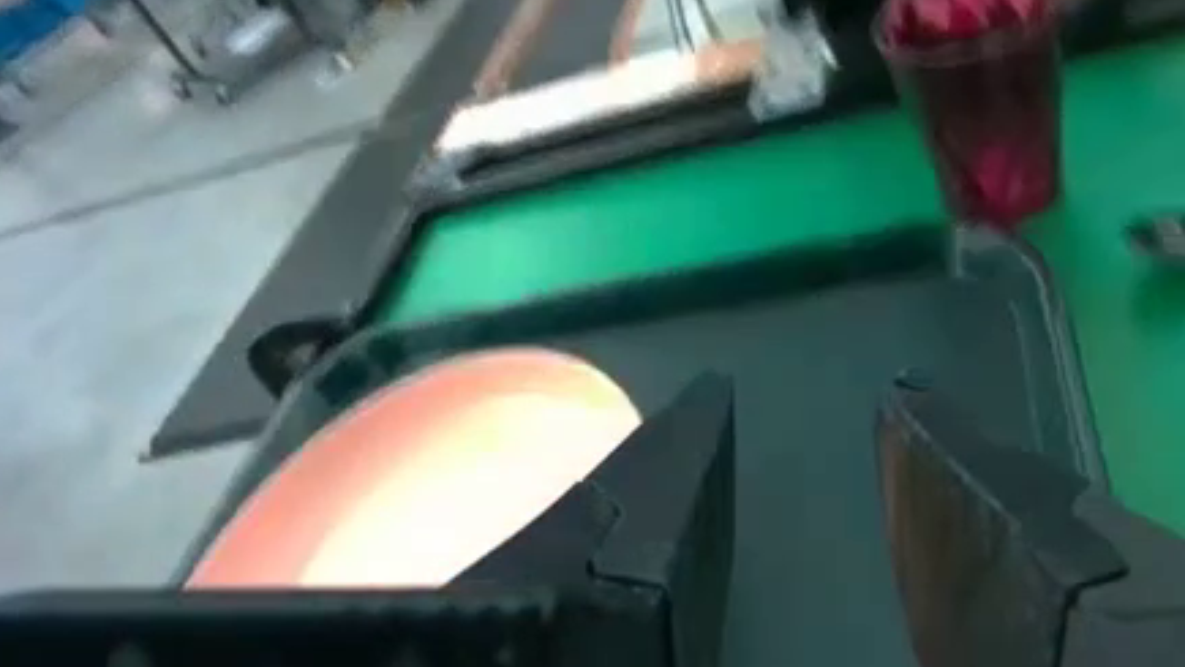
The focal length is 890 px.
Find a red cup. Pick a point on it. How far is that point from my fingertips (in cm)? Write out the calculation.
Where the fingertips would meet: pixel (805, 406), depth ≈ 11.0 cm
Red cup: pixel (973, 63), depth ≈ 39.7 cm
Ahead = object depth − fingertip depth = 39.7 − 11.0 = 28.7 cm
Right of the fingertips ≈ 10.2 cm
Down from the fingertips ≈ -10.4 cm
Straight-line distance = √(ahead² + right² + down²) = √(28.7² + 10.2² + (-10.4)²) = 32.2 cm
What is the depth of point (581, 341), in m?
0.51
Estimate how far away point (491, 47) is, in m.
3.21
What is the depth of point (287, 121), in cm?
344.0
